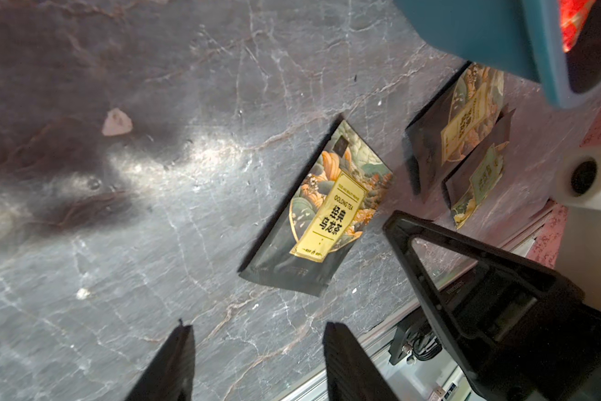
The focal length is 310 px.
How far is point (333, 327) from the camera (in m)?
0.09
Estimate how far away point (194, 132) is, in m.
0.11
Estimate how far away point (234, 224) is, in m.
0.14
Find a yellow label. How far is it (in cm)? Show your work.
Position in the image: (335, 215)
Edges: (307, 258), (355, 182)
Size in pixels = sqrt((355 - 307)**2 + (258 - 182)**2) = 90 px
Physical size ~ 4.9 cm
Distance = focal length * physical size / size in pixels = 310 * 4.9 / 90 = 16.9 cm
